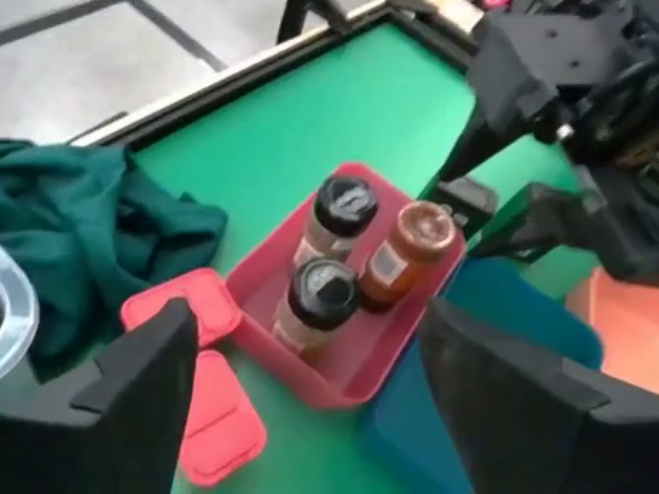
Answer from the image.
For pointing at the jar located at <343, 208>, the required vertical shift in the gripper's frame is down.
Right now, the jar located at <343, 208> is 226 mm from the gripper tips.
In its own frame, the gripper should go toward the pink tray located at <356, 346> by 66 mm to the right and 159 mm down.
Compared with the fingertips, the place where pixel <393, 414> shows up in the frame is lower.
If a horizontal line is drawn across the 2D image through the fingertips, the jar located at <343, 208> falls above it.
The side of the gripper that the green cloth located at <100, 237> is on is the left.
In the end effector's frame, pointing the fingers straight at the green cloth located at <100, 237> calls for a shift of 117 mm to the left and 43 mm down.
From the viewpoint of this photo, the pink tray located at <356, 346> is 387 mm away.
